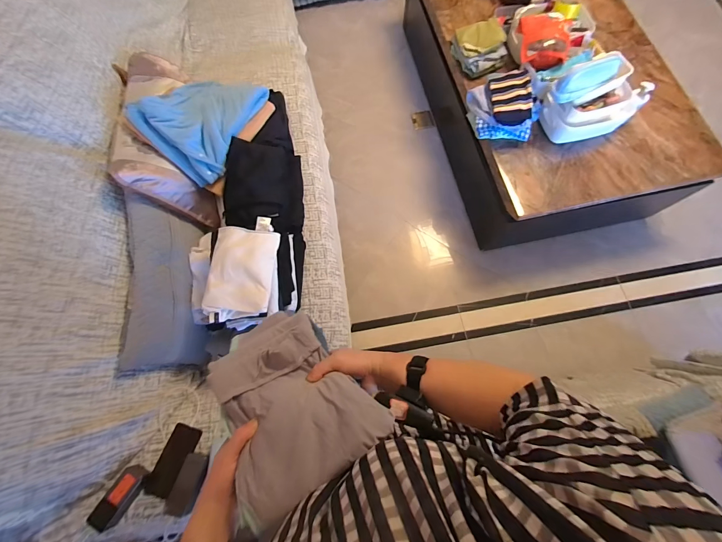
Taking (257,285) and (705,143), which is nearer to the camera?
(257,285)

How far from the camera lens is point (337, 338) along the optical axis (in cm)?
108.0

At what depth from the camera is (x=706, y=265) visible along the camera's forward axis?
5.063ft

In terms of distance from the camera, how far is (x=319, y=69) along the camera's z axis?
1901 mm

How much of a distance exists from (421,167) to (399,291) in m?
0.705

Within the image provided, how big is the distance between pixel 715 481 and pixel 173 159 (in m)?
1.756

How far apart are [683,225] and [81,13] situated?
2.766m

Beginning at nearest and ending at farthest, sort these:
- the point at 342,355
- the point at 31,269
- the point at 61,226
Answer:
the point at 342,355, the point at 31,269, the point at 61,226

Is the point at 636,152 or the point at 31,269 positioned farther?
the point at 636,152

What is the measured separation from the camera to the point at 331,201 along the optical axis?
57.37 inches

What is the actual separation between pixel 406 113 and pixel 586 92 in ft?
3.089

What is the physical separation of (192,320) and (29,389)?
0.367 m

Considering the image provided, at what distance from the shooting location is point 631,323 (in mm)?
1576

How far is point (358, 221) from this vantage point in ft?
5.346

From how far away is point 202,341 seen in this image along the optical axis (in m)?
0.979

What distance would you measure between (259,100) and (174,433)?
3.569 feet

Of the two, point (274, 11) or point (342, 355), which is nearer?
point (342, 355)

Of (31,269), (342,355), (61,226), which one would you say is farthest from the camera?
(61,226)

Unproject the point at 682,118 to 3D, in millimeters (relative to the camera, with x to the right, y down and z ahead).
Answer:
(1347, -637, 1301)

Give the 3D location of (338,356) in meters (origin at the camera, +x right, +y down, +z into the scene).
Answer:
(-0.035, 0.132, 0.480)

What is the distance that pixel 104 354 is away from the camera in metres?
0.839

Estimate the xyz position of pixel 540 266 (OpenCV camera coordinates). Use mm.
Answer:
(913, -21, 1578)

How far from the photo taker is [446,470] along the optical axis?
27.9 cm
